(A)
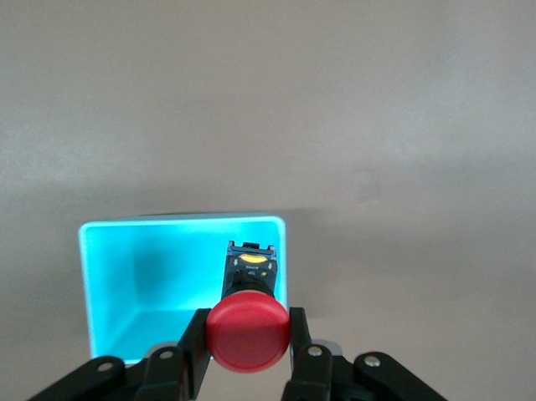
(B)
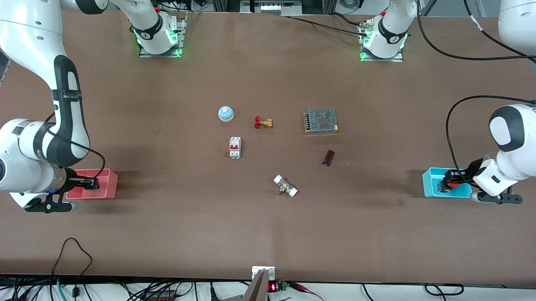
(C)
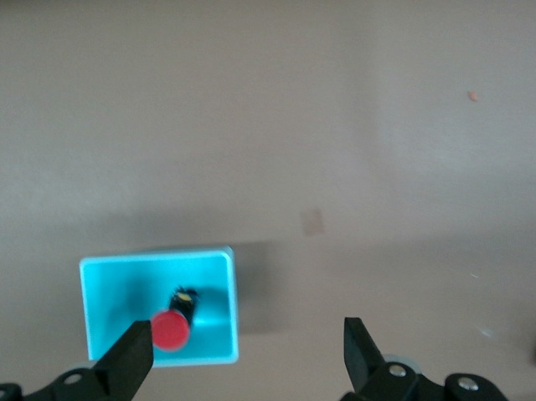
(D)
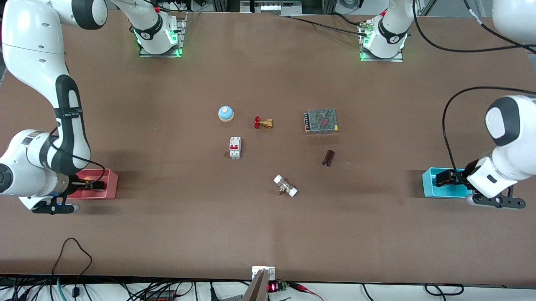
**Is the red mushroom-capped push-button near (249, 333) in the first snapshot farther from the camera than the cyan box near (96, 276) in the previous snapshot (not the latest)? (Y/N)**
N

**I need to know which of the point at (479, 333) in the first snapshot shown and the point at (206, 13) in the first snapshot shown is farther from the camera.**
the point at (479, 333) in the first snapshot shown

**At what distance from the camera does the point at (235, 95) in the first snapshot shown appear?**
about 11.2 inches

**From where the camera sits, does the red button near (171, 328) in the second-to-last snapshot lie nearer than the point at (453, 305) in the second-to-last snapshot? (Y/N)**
Y

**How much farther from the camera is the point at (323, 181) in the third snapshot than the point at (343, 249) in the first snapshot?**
2.3 inches

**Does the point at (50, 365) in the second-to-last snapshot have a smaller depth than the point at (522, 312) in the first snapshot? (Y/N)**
N

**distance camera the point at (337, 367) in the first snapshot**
about 4.5 inches

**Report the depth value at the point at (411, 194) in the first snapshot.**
about 12.1 inches

